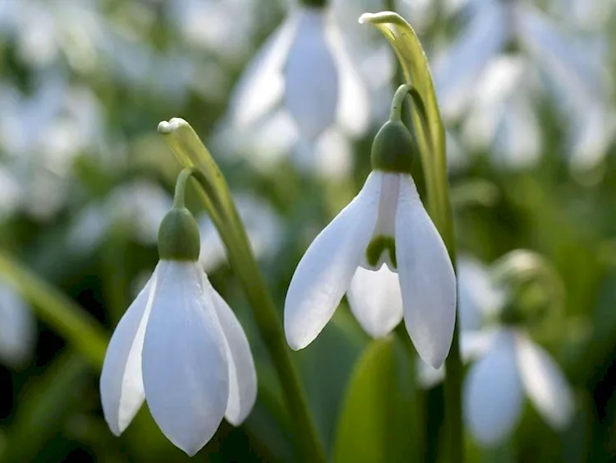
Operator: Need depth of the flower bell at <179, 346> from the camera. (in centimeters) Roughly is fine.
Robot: 19
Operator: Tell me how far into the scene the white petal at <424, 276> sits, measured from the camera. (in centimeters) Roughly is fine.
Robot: 19
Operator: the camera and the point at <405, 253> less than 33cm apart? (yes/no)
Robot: Yes.
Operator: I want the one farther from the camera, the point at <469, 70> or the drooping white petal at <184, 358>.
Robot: point at <469, 70>
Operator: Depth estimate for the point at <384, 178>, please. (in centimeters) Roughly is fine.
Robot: 19
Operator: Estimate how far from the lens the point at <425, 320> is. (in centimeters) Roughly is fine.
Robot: 19
